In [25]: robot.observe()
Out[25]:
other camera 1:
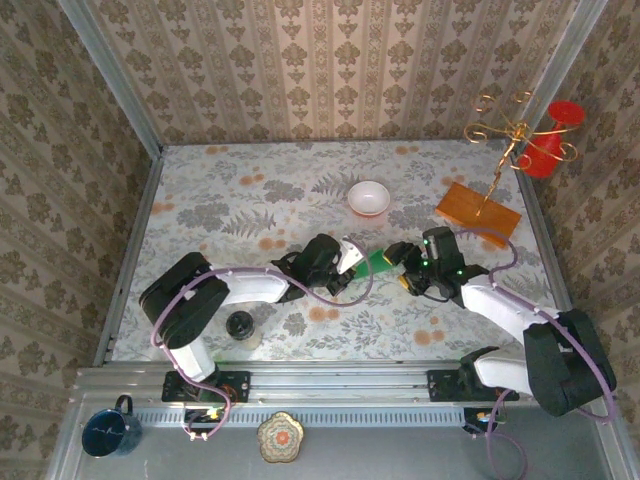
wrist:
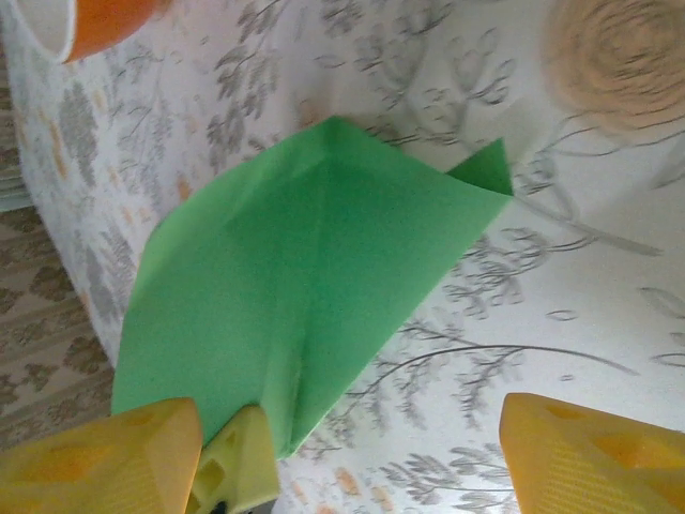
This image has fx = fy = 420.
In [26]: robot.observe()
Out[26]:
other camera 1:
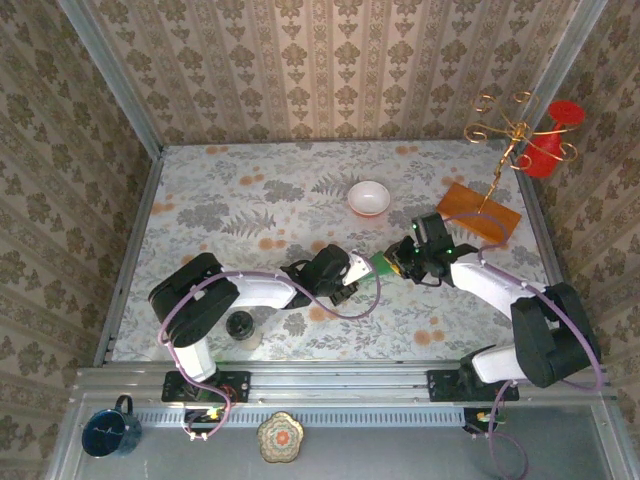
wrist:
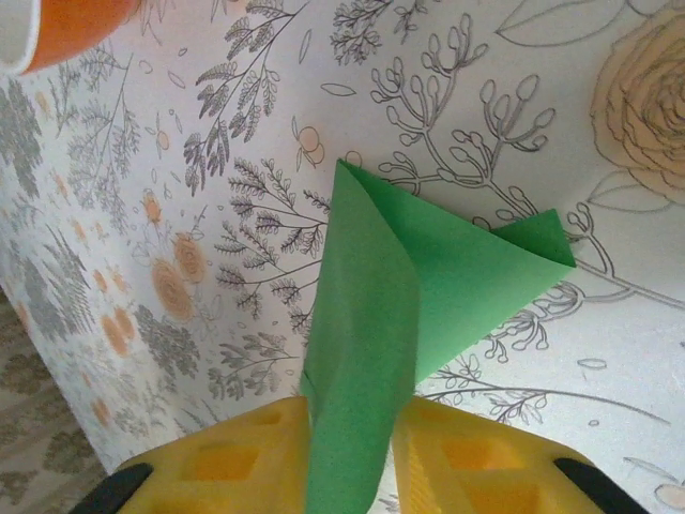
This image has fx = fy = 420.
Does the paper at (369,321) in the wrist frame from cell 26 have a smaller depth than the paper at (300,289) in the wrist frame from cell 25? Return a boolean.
true
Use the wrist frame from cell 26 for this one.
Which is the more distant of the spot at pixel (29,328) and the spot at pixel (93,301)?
the spot at pixel (29,328)
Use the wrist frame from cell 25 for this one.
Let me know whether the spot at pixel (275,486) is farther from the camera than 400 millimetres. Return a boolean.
false
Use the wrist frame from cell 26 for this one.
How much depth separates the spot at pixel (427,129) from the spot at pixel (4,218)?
346 millimetres
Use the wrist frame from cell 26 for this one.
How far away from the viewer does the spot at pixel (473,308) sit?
125 millimetres
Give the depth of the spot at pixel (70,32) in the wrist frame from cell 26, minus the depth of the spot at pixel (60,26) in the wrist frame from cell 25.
-55 millimetres
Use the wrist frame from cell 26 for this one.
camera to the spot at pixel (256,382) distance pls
234 millimetres
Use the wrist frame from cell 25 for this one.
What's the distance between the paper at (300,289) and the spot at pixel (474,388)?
74 millimetres
